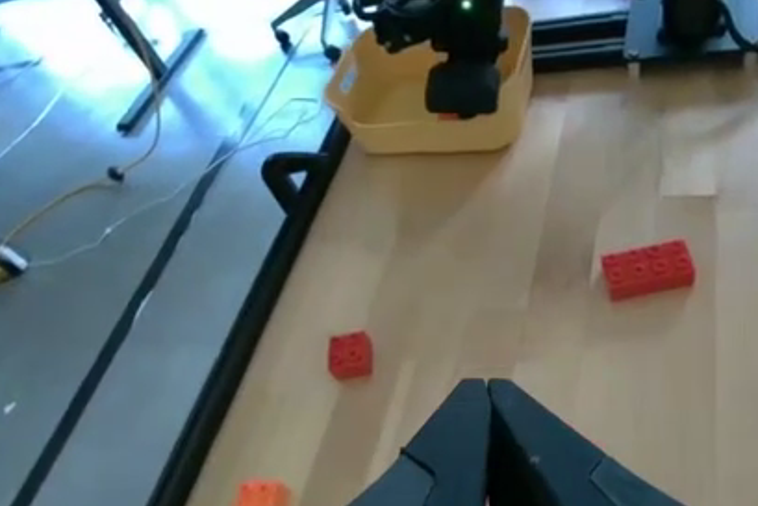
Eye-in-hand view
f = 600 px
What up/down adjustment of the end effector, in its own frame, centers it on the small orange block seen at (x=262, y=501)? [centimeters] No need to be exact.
down: 23cm

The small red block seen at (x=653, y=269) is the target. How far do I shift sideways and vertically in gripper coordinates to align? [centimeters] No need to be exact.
right: 16cm and down: 8cm

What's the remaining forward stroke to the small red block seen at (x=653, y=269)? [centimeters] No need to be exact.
35cm

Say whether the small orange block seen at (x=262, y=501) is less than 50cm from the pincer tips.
yes

